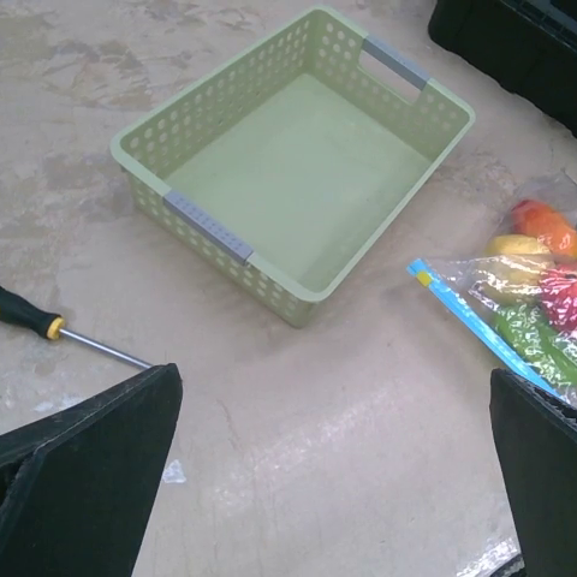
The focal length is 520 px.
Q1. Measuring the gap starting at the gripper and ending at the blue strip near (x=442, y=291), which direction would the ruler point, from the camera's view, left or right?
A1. right

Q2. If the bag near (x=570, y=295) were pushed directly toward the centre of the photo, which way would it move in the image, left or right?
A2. left

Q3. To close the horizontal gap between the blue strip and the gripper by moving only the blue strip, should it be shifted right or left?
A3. left

